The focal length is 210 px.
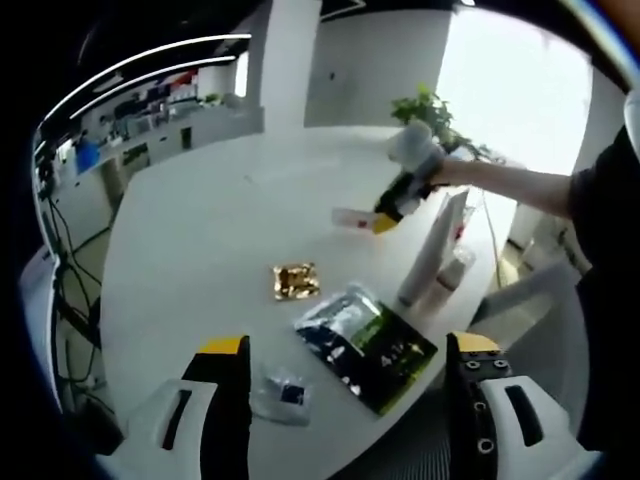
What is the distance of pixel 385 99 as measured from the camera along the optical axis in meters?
2.179

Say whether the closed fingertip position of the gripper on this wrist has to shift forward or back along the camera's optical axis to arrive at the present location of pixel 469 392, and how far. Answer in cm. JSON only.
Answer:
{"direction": "back", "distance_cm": 7.0}

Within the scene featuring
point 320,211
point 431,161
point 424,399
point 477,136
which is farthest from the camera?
point 477,136

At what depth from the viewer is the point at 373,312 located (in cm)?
27.2

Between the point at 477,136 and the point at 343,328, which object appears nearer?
the point at 343,328

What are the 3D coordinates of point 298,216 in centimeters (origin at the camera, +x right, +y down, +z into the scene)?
(-8.4, -6.0, 42.1)

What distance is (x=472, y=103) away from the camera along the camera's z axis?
5.026ft

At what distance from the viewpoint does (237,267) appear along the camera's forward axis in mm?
305

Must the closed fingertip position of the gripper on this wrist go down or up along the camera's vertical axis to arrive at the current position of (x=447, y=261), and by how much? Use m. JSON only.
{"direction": "up", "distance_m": 0.034}

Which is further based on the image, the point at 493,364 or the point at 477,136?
the point at 477,136

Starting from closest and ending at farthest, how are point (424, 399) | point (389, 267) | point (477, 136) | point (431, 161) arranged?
point (424, 399)
point (431, 161)
point (389, 267)
point (477, 136)

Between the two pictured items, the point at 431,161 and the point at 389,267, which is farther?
the point at 389,267

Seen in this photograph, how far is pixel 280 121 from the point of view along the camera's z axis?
94.25 inches

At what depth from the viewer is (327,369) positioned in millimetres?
211

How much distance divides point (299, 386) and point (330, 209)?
0.348 m

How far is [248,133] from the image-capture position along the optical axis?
1.014 metres

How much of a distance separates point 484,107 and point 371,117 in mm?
1488

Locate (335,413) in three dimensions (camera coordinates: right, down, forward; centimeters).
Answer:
(-0.5, 17.6, 17.2)

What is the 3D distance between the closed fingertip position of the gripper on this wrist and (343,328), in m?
0.137

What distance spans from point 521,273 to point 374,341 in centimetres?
188.3

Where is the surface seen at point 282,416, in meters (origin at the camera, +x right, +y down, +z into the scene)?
(-0.060, 0.177, 0.162)

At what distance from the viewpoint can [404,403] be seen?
0.599ft

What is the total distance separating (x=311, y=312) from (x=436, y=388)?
19.1 centimetres

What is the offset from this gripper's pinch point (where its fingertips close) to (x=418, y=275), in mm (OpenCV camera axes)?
(89, -18, 97)

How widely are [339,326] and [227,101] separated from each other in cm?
437.4

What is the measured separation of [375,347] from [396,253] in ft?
0.604

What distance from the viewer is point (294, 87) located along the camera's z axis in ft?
6.996
